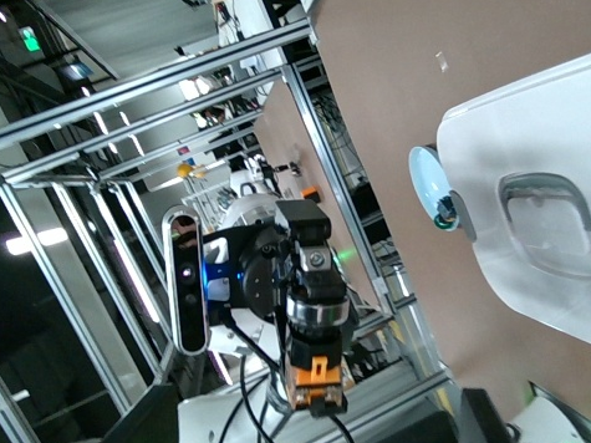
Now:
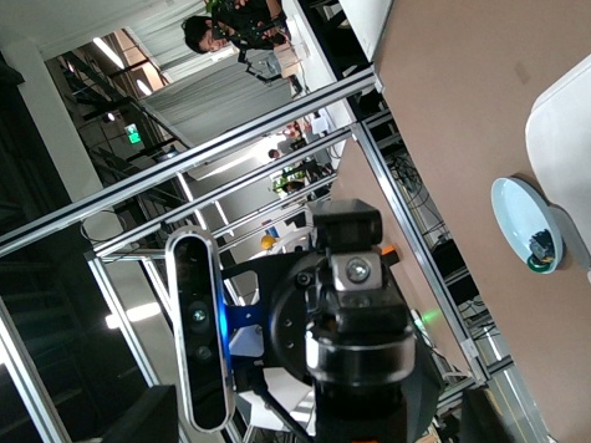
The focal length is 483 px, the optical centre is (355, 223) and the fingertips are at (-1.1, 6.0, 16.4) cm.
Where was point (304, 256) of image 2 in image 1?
[263, 230]
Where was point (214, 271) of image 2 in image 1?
[200, 242]
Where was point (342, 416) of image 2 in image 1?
[308, 342]
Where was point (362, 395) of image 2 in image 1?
[318, 332]
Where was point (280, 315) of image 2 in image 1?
[250, 274]
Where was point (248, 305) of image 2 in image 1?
[219, 263]
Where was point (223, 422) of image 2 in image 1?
[201, 347]
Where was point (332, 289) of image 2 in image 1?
[300, 269]
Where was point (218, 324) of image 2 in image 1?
[201, 279]
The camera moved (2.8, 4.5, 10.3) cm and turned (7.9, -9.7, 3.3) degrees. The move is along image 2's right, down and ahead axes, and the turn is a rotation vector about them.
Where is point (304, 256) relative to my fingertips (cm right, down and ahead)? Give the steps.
In image 1: (263, 230)
Lens distortion: small
Without the rotation = (263, 230) rotated by (-7.9, 9.7, -3.3) degrees = (348, 300)
Parallax in x = 348 - 304 = 44 px
Pixels from centre = 348 - 355 = -7 px
Depth = (focal length × move right - pixels from centre × move ahead) / parallax = (483 × 2.8 - (-7) × 10.3) / 44 = (1352.4 - (-72.1)) / 44 = 1424.5 / 44 = 32.4 cm
Right of the camera = (x - centre x) × depth / focal length = (304 - 355) × 32.4 / 483 = -3.4 cm
Down from the camera = (y - centre y) × depth / focal length = (256 - 223) × 32.4 / 483 = 2.2 cm
Offset = (right, down, depth) - fingertips = (-3.4, 2.2, 32.4) - (-1.1, 6.0, 16.4) = (-2.3, -3.8, 16.0) cm
Between the fingers? no
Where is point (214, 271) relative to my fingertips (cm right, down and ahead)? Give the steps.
In image 1: (200, 242)
Lens distortion: small
Without the rotation = (200, 242) rotated by (-7.9, 9.7, -3.3) degrees = (288, 314)
Parallax in x = 288 - 214 = 74 px
Pixels from centre = 288 - 355 = -67 px
Depth = (focal length × move right - pixels from centre × move ahead) / parallax = (483 × 2.8 - (-67) × 10.3) / 74 = (1352.4 - (-690.1)) / 74 = 2042.5 / 74 = 27.6 cm
Right of the camera = (x - centre x) × depth / focal length = (214 - 355) × 27.6 / 483 = -8.1 cm
Down from the camera = (y - centre y) × depth / focal length = (271 - 223) × 27.6 / 483 = 2.7 cm
Offset = (right, down, depth) - fingertips = (-8.1, 2.7, 27.6) - (-1.1, 6.0, 16.4) = (-7.0, -3.3, 11.2) cm
Between the fingers? no
